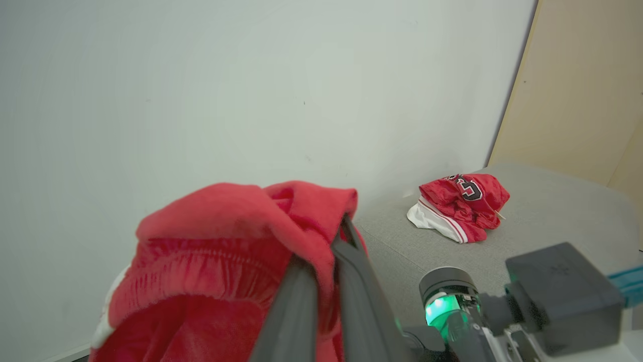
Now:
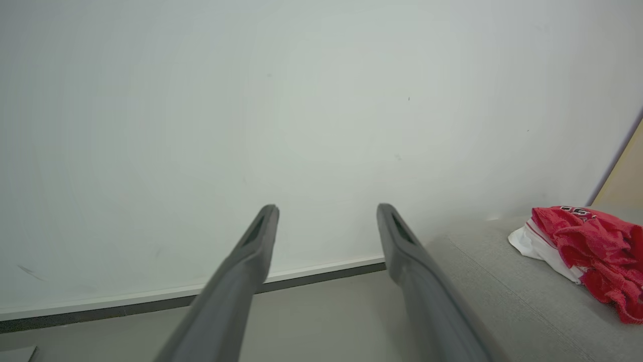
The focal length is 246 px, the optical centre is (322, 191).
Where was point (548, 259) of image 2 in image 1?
[437, 227]
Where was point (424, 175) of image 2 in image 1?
[337, 169]
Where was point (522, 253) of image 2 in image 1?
[417, 226]
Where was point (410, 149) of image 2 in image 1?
[317, 148]
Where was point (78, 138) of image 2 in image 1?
out of view
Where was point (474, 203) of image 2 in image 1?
[388, 184]
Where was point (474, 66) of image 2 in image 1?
[359, 65]
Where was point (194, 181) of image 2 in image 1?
[88, 224]
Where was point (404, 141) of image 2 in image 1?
[309, 142]
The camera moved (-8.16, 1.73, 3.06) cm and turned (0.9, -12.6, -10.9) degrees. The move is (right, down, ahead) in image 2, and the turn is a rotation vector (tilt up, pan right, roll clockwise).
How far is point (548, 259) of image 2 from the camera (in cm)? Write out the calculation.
Same point in image 1: (437, 227)
Lens distortion: too large to triangulate
Depth by eye ≈ 46.2 cm
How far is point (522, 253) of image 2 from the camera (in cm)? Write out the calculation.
Same point in image 1: (417, 226)
Lens distortion: too large to triangulate
Depth by eye ≈ 48.8 cm
